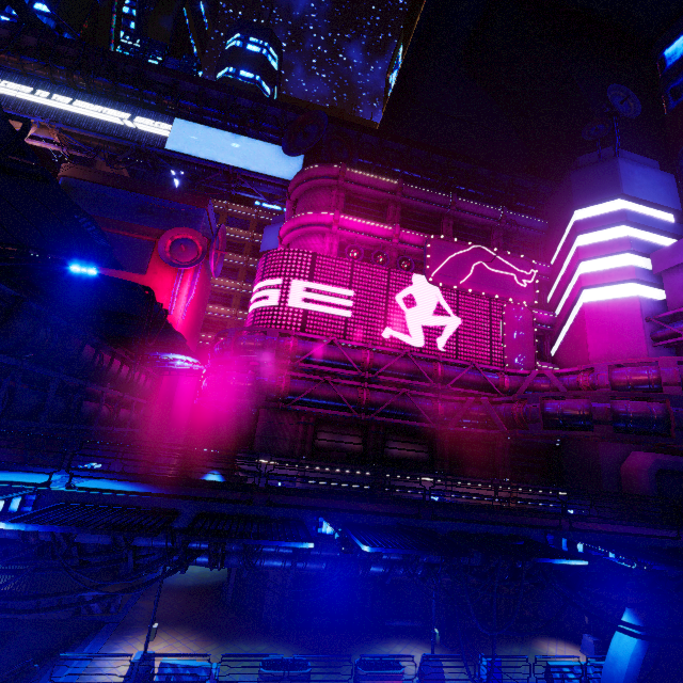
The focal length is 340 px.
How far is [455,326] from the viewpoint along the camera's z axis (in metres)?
25.8

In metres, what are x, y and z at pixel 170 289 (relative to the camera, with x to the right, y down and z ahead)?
(-15.51, -4.69, 30.92)

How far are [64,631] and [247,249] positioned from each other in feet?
162

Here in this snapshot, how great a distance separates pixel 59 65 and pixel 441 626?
5620 cm

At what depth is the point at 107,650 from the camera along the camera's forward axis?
16.1 meters

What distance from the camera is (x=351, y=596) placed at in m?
21.2

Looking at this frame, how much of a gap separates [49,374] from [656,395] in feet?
88.4

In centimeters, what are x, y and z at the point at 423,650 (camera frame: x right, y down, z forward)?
(459, 1736, 1919)

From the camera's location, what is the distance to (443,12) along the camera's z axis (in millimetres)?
44531

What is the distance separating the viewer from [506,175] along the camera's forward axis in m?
39.3

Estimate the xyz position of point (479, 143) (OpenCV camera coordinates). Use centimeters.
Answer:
(2421, -3467, 5981)

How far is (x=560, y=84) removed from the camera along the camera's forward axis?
39.1m

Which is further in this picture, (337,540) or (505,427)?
(505,427)

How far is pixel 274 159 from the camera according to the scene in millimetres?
34969

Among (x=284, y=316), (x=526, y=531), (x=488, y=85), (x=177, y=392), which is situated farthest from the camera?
(x=488, y=85)

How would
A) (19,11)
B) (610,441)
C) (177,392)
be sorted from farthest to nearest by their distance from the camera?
1. (19,11)
2. (177,392)
3. (610,441)

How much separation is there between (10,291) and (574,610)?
35.7 m

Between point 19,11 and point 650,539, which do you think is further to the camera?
point 19,11

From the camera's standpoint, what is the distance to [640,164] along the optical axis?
2888 cm

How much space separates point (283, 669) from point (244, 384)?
43.7 feet

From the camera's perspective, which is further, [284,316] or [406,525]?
[284,316]

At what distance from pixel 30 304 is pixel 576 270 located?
35366 millimetres

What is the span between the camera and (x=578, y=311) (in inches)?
1062
